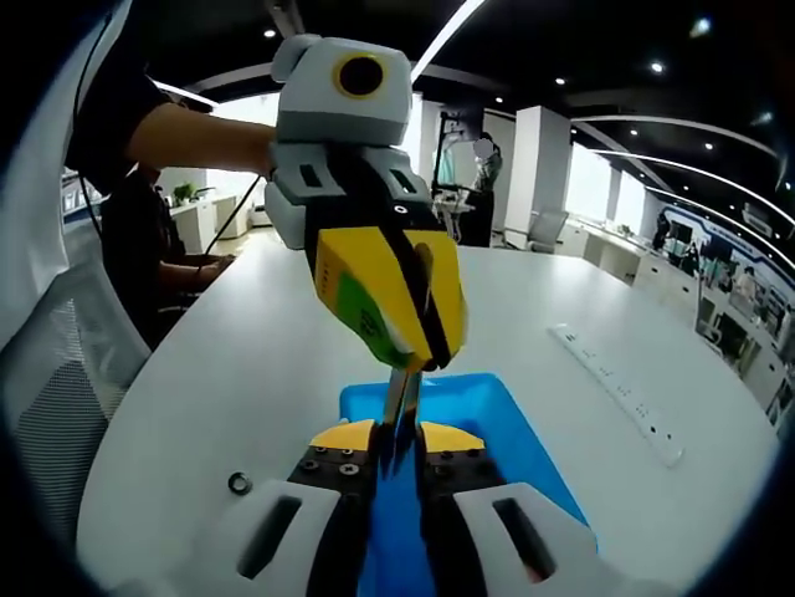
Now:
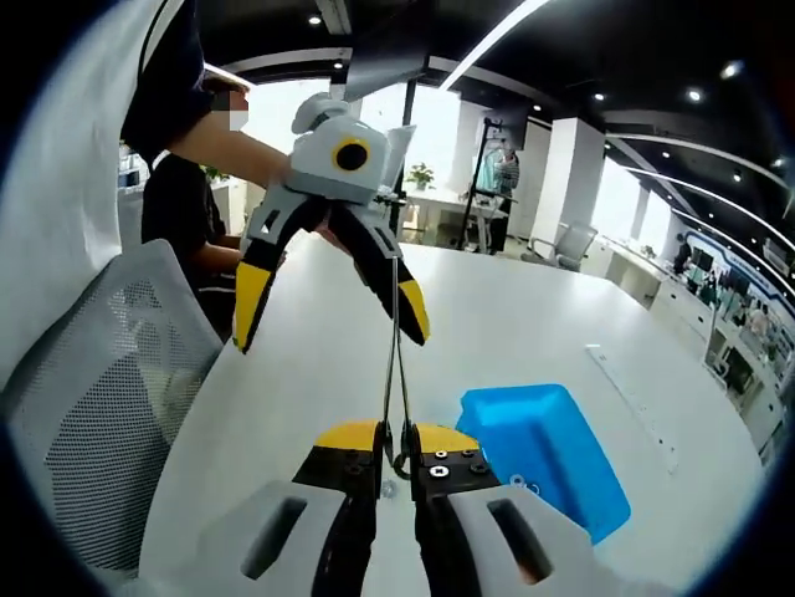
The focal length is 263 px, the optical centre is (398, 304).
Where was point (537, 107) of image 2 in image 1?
[499, 99]
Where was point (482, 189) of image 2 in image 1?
[444, 184]
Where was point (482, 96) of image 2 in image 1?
[441, 93]
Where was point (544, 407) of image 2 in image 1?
[476, 398]
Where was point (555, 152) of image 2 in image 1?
[521, 142]
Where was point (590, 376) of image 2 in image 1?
[553, 359]
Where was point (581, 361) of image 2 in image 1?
[542, 342]
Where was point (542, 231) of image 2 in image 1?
[513, 221]
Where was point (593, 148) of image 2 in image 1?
[559, 134]
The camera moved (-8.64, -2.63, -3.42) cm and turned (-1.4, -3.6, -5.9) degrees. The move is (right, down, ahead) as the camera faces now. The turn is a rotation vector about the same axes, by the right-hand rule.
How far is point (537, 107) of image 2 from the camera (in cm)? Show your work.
In image 1: (499, 99)
Lens distortion: too large to triangulate
Depth ≈ 294.5 cm
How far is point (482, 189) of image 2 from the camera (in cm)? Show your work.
In image 1: (444, 184)
Lens distortion: too large to triangulate
Depth ≈ 171.7 cm
